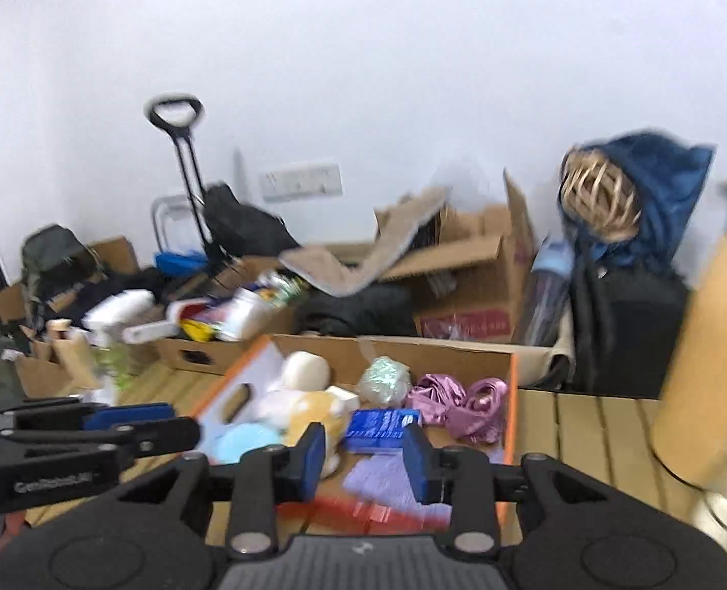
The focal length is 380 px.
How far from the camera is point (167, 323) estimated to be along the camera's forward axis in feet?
1.92

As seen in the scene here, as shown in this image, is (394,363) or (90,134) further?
(90,134)

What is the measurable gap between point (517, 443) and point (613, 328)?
0.19 metres

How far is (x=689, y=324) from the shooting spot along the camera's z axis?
26.6 cm

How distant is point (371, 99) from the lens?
88.1 cm

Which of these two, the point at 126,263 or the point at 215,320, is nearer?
the point at 215,320

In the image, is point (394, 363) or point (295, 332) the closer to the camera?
point (394, 363)

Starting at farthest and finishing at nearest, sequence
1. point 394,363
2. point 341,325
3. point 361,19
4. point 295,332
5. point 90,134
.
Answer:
point 90,134, point 361,19, point 295,332, point 341,325, point 394,363

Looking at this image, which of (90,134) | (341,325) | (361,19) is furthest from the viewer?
(90,134)

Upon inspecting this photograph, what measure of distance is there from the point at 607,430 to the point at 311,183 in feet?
3.05

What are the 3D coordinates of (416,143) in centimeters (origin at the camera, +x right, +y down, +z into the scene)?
(12.9, -38.4, 89.7)

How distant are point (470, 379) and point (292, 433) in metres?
0.21

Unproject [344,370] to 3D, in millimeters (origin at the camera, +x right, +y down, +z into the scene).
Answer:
(-25, 98, 489)

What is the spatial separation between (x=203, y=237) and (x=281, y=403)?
0.67 metres

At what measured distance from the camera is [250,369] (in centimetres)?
46.2

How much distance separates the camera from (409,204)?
2.413 feet

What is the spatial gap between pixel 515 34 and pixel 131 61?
4.080ft

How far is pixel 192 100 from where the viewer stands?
2.723ft

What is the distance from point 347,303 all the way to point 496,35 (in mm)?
739

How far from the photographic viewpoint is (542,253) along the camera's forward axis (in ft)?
1.87

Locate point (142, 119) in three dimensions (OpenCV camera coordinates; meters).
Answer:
(-0.782, -0.658, 1.091)

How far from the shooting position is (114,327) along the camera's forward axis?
1.798 ft

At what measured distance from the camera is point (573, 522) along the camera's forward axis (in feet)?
0.17
